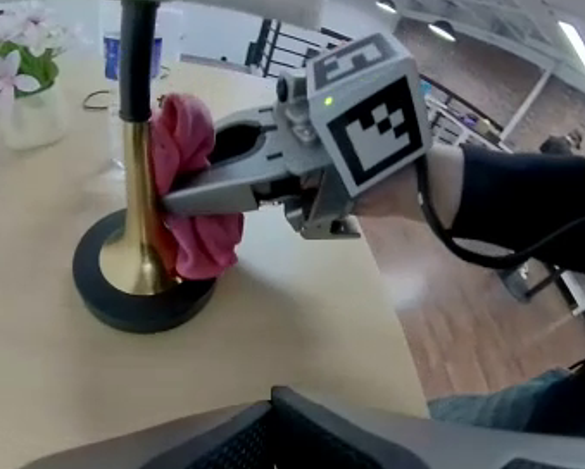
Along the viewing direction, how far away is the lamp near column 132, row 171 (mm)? 146
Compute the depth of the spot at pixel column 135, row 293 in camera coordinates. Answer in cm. 18
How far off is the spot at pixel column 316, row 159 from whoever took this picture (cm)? 17
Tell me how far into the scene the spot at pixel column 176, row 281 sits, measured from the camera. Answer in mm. 200
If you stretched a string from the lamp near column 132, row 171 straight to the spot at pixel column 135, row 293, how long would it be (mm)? 97
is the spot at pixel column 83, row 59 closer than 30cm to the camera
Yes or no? No
